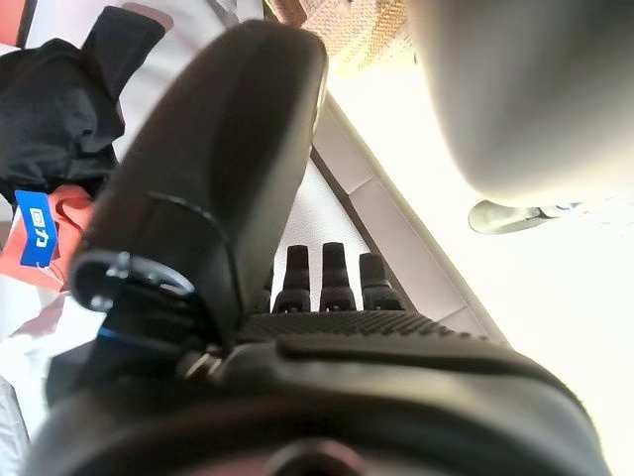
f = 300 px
From this vantage point, how far off is the point at (117, 121)? Tell me briefly.
Answer:
About 46.2 cm from the camera.
From this vantage point, how far off is the point at (122, 109)? Tell me briefly.
Answer:
About 47.2 cm from the camera.
From this vantage point, how far off is the point at (173, 65)? Tell me briefly.
Answer:
About 49.7 cm from the camera.
From this vantage point, how far off is the point at (58, 272)? Tell me briefly.
Answer:
About 42.4 cm from the camera.
From this vantage point, how far off is the point at (105, 159)? Tell me briefly.
Answer:
About 45.3 cm from the camera.
From this vantage point, how far off is the point at (84, 192)? Tell me briefly.
Answer:
About 43.8 cm from the camera.
Estimate the true distance between the point at (58, 272) and the point at (117, 121). Answer in a sentence.
Answer:
The distance is about 23.6 cm.
